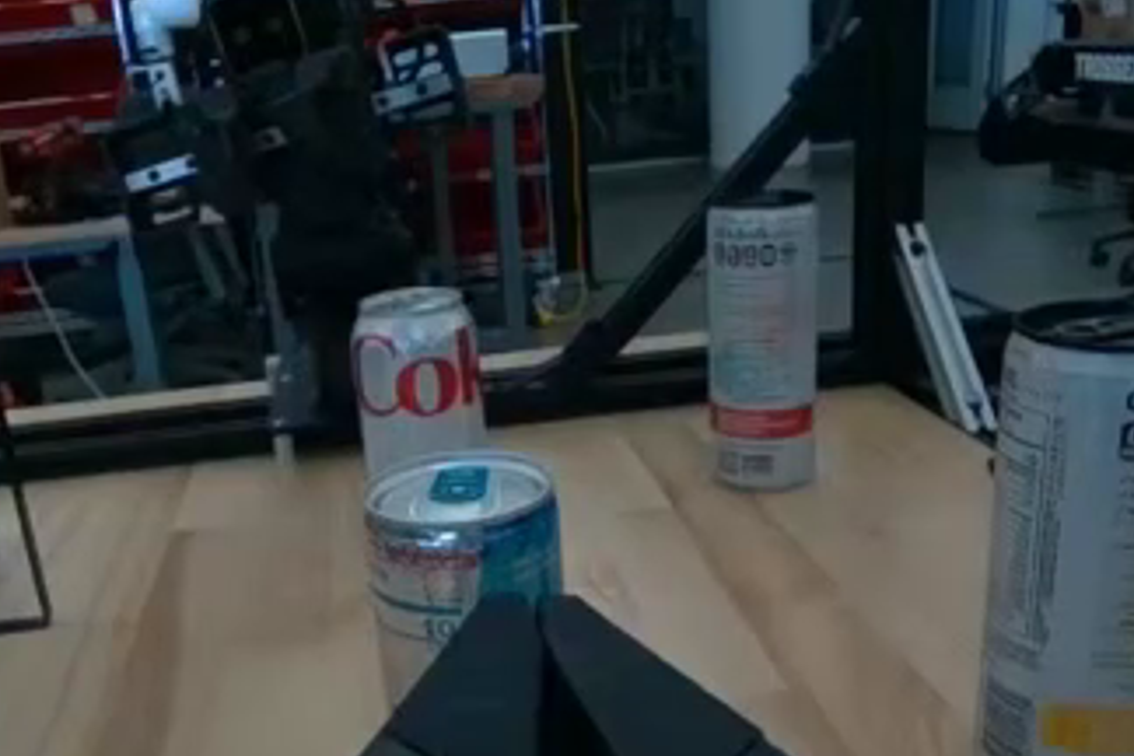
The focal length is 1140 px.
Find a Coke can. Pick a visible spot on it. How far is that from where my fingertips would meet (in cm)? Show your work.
Where the fingertips would meet: pixel (560, 660), depth: about 11.0 cm
Coke can: pixel (414, 348), depth: about 56.7 cm
Forward = object depth - fingertip depth = 56.7 - 11.0 = 45.7 cm
Right of the fingertips: about -3.0 cm
Down from the fingertips: about -7.6 cm
Total distance = sqrt(forward^2 + right^2 + down^2) = sqrt(45.7^2 + (-3.0)^2 + (-7.6)^2) = 46.4 cm
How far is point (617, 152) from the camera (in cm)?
469.1
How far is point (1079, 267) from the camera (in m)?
3.655
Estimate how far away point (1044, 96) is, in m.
0.956
